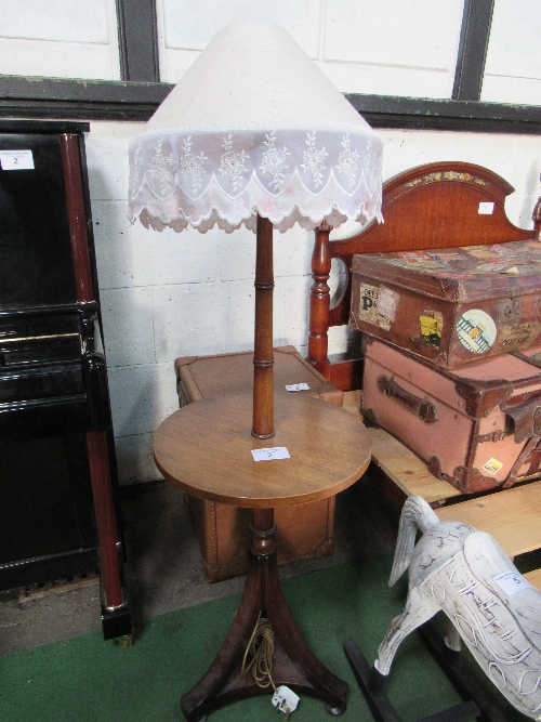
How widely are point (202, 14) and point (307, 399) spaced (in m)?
1.34

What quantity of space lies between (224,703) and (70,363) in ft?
3.14

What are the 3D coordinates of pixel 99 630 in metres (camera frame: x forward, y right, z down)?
(1.53, -0.52, 0.81)

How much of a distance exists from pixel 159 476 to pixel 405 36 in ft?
6.66

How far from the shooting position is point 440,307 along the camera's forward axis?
1.54 metres

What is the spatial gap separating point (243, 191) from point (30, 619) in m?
1.50

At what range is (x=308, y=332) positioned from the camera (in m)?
2.21

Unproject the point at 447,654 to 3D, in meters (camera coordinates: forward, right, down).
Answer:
(1.41, 0.49, 0.81)

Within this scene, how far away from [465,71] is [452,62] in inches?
2.6

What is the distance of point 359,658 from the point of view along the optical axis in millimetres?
1405

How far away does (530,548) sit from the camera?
1.40 metres

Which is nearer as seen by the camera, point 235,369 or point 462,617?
point 462,617

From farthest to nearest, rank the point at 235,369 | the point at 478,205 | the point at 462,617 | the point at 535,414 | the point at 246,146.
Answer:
the point at 478,205
the point at 235,369
the point at 535,414
the point at 462,617
the point at 246,146

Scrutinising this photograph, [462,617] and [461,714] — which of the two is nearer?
[462,617]

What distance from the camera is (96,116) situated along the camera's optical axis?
1.67 meters

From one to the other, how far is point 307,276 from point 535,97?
49.8 inches

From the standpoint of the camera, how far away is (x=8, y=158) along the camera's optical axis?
47.9 inches

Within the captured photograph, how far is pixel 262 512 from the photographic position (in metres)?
1.20

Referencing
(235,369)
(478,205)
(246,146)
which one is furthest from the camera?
(478,205)

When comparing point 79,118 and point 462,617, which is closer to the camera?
point 462,617

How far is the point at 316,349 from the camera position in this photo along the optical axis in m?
2.06

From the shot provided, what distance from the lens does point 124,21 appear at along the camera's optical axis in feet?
5.29

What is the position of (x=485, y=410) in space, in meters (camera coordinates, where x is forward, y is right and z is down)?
(1.46, 0.61, 0.14)
